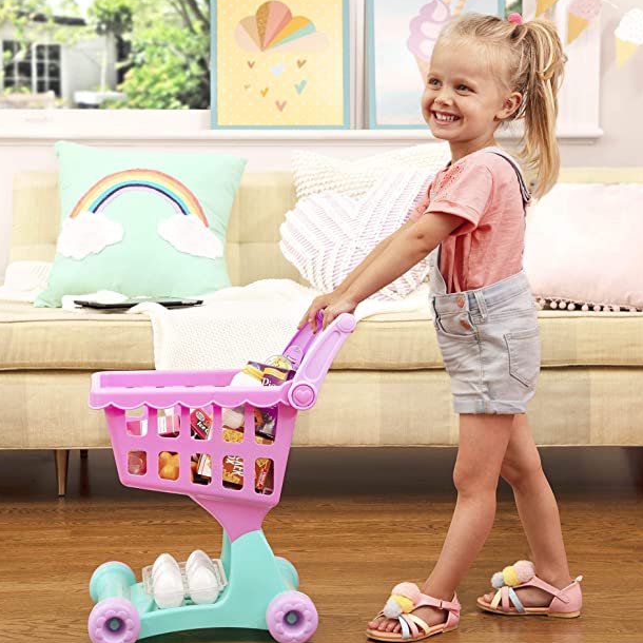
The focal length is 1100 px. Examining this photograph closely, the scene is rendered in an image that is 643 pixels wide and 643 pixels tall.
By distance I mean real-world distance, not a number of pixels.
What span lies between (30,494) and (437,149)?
1.43 metres

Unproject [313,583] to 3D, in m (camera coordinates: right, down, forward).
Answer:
(-0.01, 0.45, 1.87)

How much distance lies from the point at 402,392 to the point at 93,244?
0.94 metres

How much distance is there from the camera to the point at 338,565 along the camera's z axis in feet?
6.46

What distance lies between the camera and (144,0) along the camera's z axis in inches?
142

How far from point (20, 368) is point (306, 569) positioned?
0.84 m

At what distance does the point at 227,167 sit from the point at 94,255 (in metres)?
0.49

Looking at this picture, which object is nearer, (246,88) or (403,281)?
(403,281)

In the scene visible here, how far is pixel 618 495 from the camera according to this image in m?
2.51

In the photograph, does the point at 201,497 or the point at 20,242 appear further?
the point at 20,242

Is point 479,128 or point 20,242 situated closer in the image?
point 479,128

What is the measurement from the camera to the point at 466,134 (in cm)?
161

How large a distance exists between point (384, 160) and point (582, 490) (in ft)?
3.47

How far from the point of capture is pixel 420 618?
1633mm

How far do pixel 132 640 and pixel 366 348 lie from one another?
3.19ft

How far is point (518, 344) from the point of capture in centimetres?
163

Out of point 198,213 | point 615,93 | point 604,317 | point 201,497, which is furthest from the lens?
point 615,93

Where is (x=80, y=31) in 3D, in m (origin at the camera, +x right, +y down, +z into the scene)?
(-0.79, -0.96, 3.60)

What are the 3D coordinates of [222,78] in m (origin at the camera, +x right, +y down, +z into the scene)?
(-0.31, -0.76, 3.43)

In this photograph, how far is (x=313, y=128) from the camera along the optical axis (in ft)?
11.3

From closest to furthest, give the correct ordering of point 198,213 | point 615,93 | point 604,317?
point 604,317
point 198,213
point 615,93

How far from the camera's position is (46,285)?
116 inches

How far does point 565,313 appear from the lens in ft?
8.01
